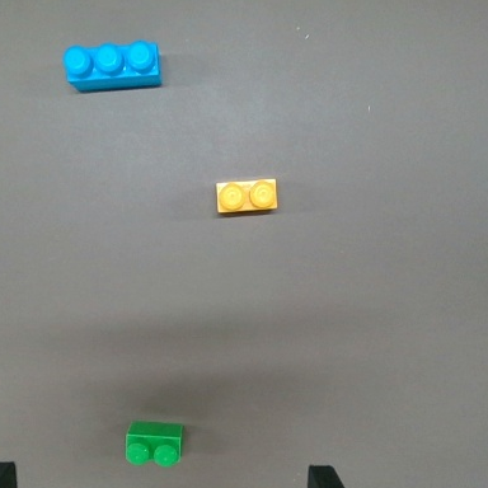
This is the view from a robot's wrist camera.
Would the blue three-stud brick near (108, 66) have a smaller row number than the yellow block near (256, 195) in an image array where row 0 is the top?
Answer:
yes
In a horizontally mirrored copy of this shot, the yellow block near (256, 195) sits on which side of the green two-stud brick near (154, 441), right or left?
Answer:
left
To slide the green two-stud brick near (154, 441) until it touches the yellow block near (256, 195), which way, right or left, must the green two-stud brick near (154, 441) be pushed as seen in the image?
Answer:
right
